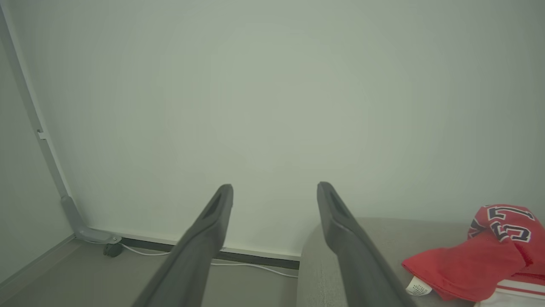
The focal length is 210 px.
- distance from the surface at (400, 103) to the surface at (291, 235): 52.9 cm
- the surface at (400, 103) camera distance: 52.4 cm
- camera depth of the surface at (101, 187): 81.0 cm
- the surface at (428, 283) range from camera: 28.4 cm
